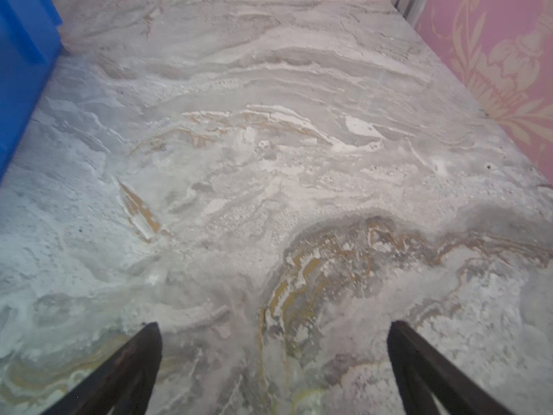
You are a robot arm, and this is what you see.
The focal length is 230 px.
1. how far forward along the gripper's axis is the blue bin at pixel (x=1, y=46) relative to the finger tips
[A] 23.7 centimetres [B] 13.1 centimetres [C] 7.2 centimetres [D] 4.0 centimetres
B
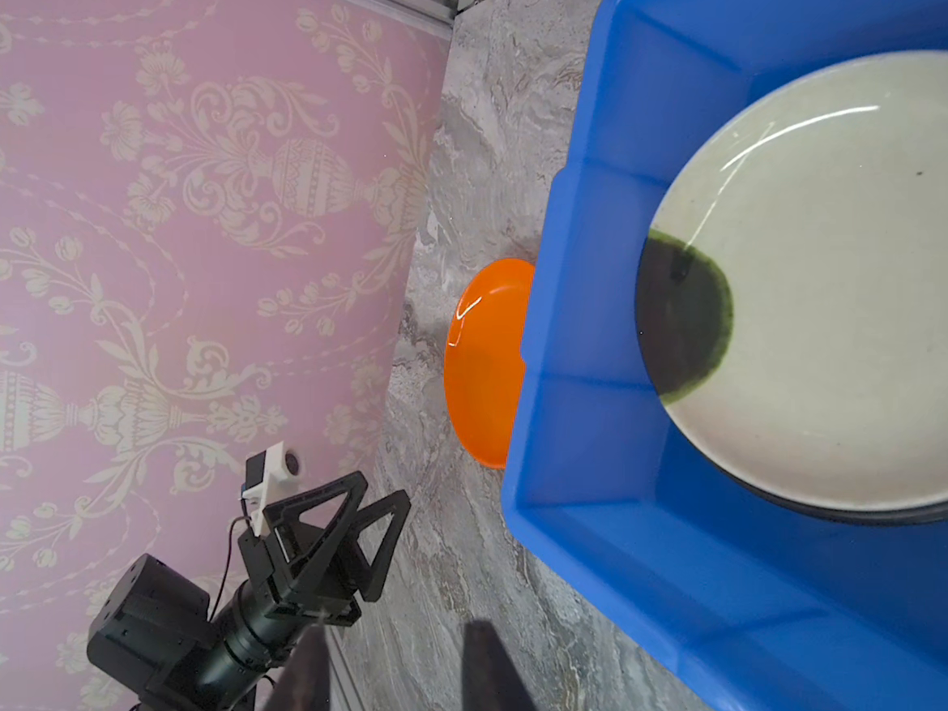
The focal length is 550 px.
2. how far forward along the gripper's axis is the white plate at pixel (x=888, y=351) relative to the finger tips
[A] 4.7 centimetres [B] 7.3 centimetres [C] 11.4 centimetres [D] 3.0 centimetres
C
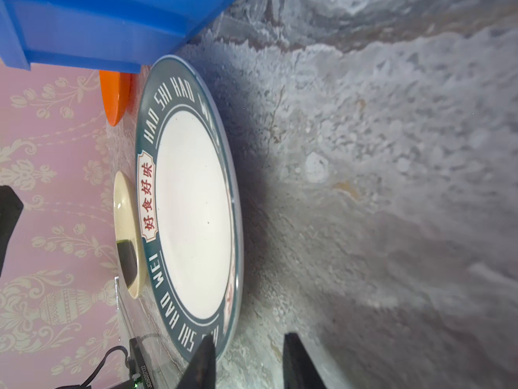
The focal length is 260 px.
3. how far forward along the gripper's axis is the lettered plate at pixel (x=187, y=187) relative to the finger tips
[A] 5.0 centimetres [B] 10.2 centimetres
B
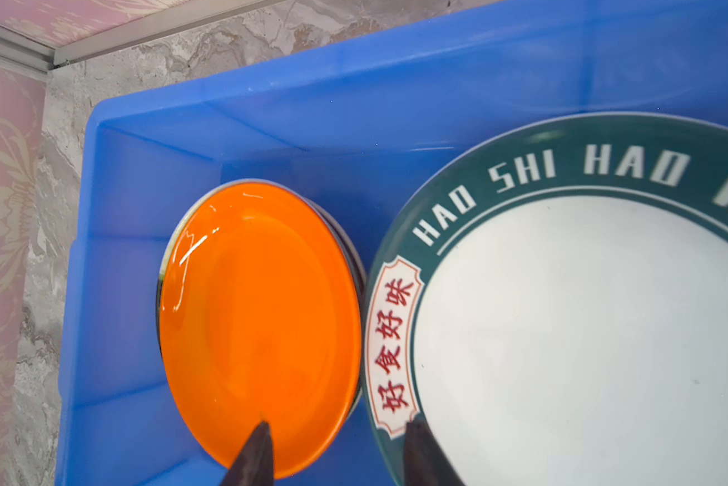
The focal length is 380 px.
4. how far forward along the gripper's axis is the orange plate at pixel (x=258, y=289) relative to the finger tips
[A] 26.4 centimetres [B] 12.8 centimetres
B
